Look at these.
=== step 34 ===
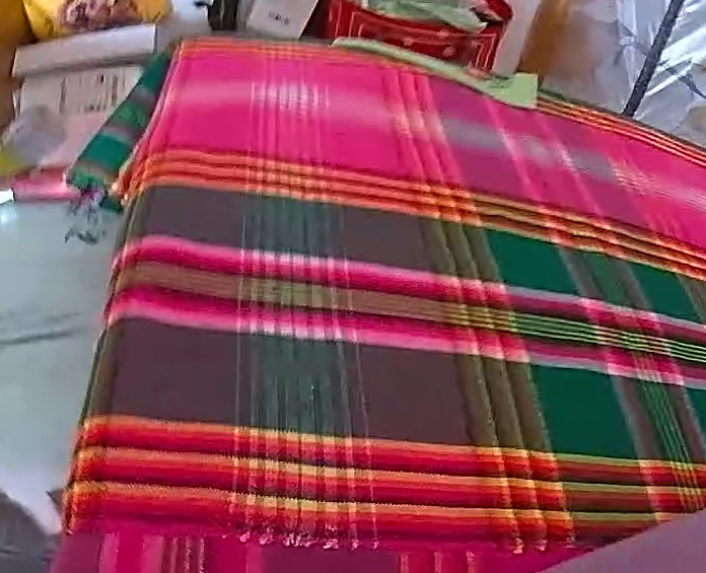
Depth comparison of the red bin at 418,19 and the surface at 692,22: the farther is the surface at 692,22.
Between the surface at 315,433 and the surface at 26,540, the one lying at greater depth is the surface at 26,540.
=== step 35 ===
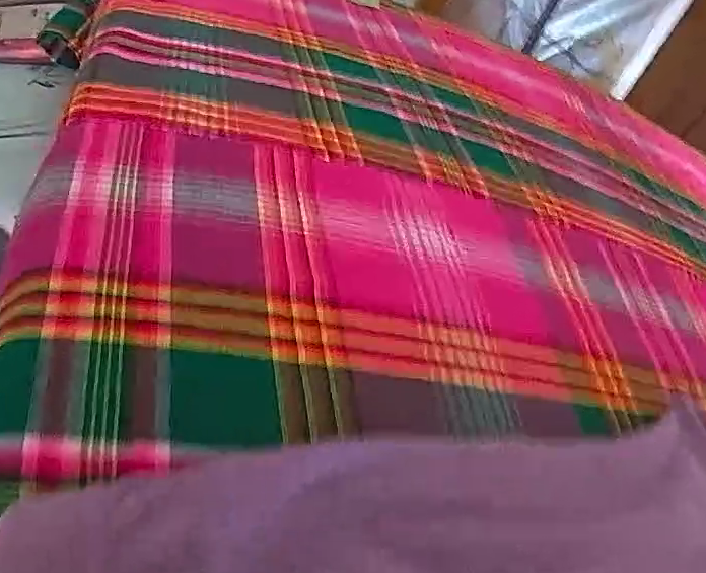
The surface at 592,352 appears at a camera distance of 29.1 cm.
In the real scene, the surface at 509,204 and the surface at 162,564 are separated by 28.7 cm, point to point.
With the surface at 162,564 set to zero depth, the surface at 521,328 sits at 15.3 cm.
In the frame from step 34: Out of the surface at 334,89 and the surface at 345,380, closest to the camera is the surface at 345,380.
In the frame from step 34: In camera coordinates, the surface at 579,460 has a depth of 18.9 cm.
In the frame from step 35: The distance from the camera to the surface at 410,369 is 23.0 cm.
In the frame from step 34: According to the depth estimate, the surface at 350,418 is 17.9 cm from the camera.
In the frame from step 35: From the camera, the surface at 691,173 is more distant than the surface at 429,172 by 29.8 cm.
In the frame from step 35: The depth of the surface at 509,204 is 35.3 cm.
